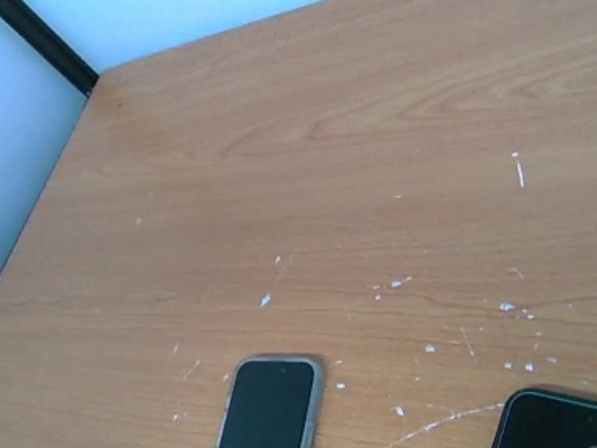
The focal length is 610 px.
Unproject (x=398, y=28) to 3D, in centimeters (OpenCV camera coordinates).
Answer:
(9.7, -19.0, 61.1)

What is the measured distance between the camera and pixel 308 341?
1.509 ft

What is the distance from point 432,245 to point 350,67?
0.240m

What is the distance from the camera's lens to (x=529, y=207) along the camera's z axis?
43.1cm

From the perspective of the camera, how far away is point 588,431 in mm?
325

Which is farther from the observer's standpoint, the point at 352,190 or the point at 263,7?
the point at 263,7

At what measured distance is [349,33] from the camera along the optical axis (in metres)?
0.647

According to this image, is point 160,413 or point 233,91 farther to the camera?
point 233,91

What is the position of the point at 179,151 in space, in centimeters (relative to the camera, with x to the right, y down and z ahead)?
(-13.5, -8.1, 68.6)

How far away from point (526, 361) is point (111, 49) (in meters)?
0.747

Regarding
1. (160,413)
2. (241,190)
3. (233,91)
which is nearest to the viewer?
(160,413)

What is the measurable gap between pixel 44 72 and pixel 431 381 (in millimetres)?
767

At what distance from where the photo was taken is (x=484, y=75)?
1.707 feet

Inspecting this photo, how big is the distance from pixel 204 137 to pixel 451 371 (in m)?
0.397

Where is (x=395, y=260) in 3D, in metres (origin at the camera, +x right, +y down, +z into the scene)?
(0.072, 0.028, 0.462)

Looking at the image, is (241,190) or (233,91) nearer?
(241,190)

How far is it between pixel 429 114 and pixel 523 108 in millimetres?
77

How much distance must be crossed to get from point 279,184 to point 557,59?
0.253 meters

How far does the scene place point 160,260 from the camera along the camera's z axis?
0.597 m

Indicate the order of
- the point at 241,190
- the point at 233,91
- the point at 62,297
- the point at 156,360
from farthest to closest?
the point at 233,91 > the point at 62,297 > the point at 241,190 > the point at 156,360

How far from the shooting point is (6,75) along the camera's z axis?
2.802 feet

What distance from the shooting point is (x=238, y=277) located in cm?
53.3

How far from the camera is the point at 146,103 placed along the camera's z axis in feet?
2.571
